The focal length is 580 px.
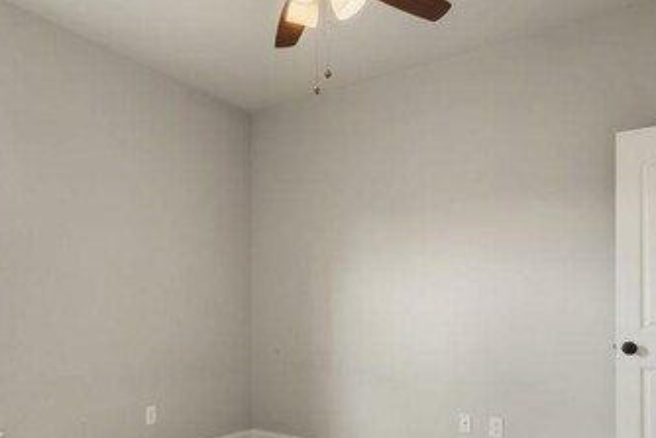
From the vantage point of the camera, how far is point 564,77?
346 cm

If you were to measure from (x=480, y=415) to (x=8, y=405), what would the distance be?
266cm

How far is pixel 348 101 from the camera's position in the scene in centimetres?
426

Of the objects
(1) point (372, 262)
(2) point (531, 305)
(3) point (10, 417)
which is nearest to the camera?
(3) point (10, 417)

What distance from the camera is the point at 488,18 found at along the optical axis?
3386 millimetres

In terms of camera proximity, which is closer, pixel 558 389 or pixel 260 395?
pixel 558 389

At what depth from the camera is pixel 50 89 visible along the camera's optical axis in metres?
3.26

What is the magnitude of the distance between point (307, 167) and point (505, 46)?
155cm

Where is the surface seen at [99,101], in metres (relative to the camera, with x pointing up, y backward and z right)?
(0.69, -3.54, -1.39)

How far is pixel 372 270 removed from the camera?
4.00 m

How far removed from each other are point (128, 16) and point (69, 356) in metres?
1.91

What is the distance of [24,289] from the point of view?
2.99 m

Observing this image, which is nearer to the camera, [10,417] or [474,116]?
[10,417]

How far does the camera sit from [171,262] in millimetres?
3920

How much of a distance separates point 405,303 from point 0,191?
8.11 feet

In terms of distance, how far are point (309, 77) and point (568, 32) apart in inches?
62.8

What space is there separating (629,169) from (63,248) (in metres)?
3.05

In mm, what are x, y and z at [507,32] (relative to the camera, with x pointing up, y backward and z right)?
(1036, -3557, 1011)

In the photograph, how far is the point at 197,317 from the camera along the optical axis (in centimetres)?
407

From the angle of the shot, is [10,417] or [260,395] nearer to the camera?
[10,417]

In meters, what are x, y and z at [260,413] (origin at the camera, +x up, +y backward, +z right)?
(-1.54, -4.38, -0.54)

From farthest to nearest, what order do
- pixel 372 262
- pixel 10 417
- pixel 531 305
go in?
pixel 372 262 > pixel 531 305 > pixel 10 417

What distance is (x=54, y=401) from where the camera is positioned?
3.05 metres
